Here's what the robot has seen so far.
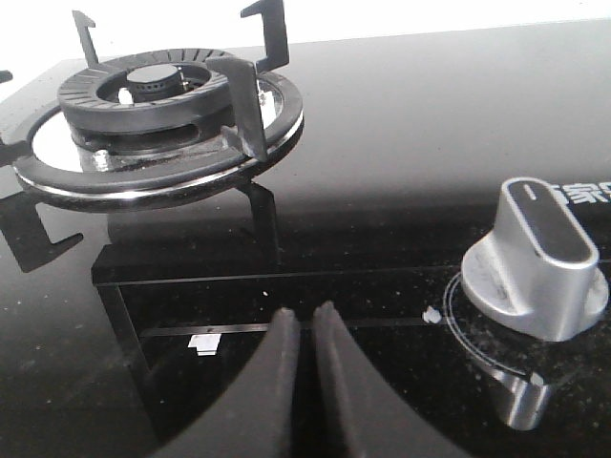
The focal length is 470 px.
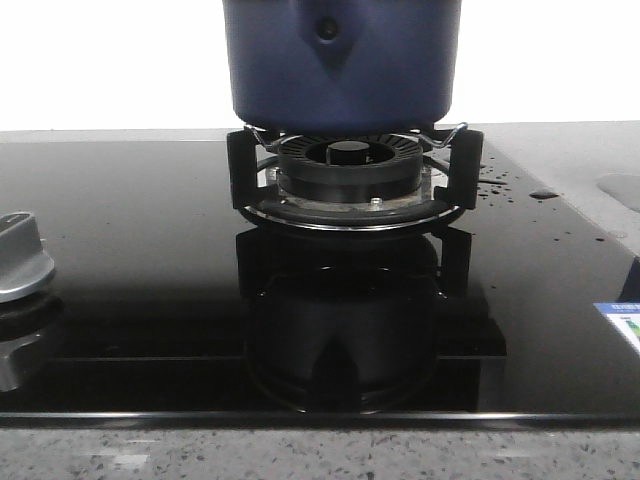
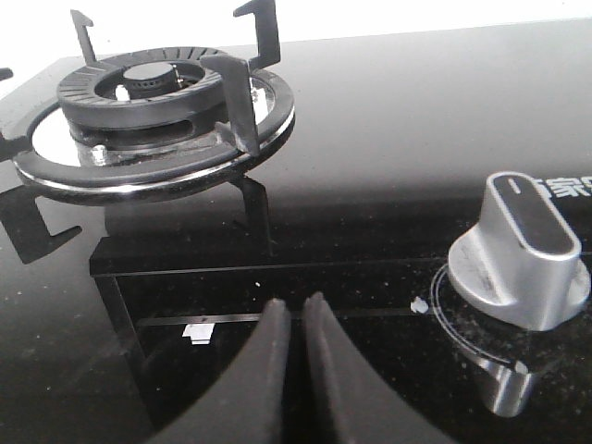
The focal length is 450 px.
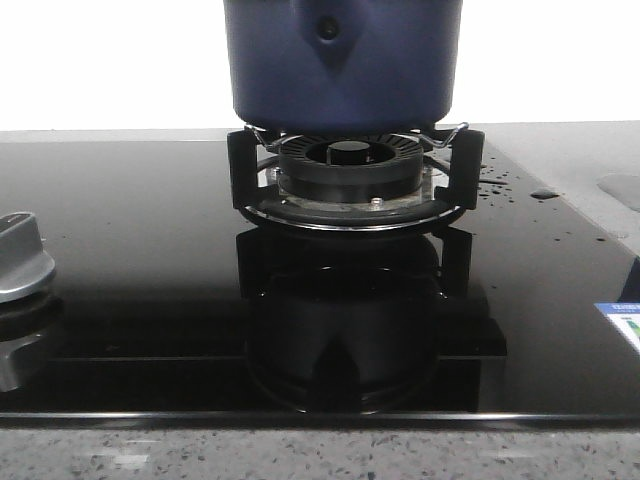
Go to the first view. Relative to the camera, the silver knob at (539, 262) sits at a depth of 133 mm.
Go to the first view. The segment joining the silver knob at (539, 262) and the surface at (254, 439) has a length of 101 mm.
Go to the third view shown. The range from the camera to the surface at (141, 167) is 254 mm.
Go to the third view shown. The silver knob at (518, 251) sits 135 mm from the camera.
